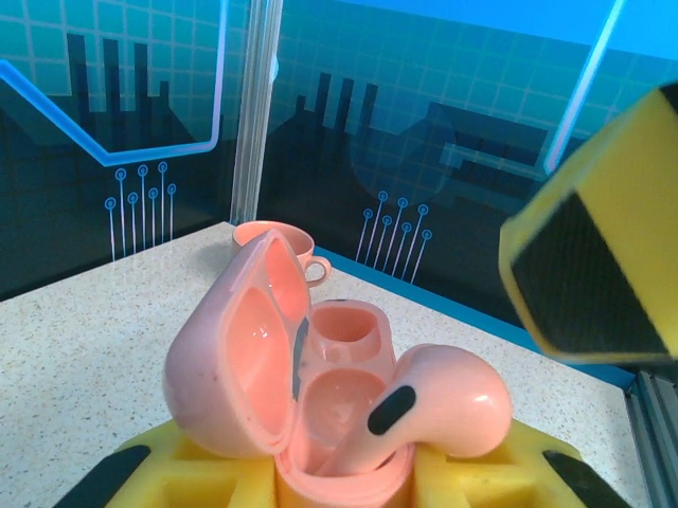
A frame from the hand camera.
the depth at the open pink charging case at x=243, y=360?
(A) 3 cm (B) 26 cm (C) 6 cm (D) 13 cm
(C)
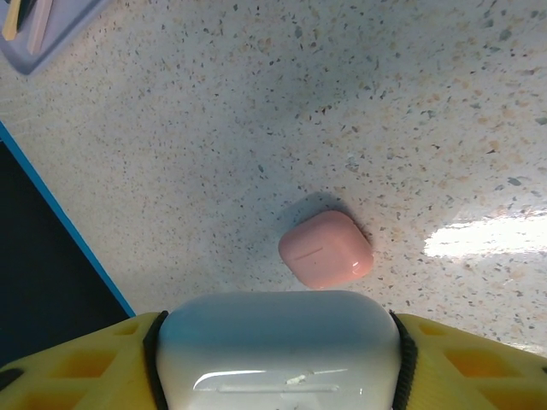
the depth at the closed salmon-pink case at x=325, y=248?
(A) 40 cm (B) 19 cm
(B)
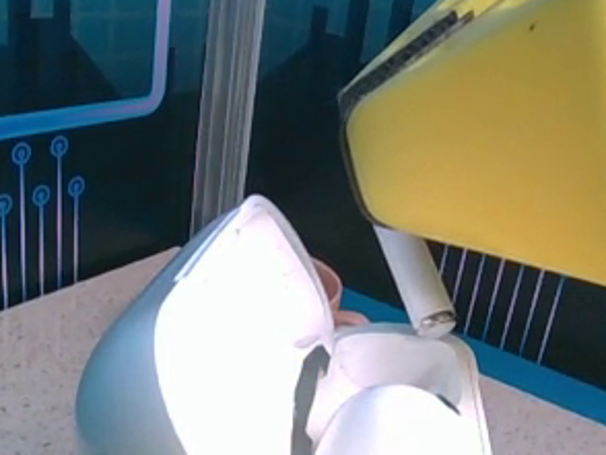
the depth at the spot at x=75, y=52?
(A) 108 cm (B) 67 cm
(B)
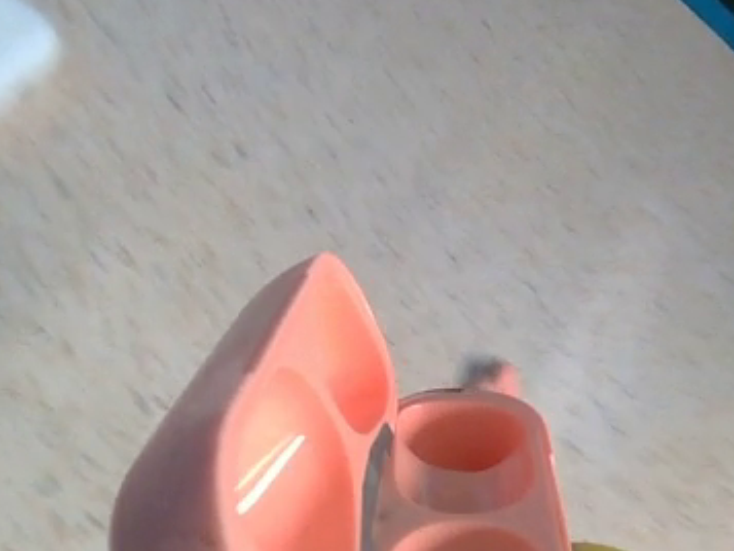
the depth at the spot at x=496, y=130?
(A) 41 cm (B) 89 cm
(A)
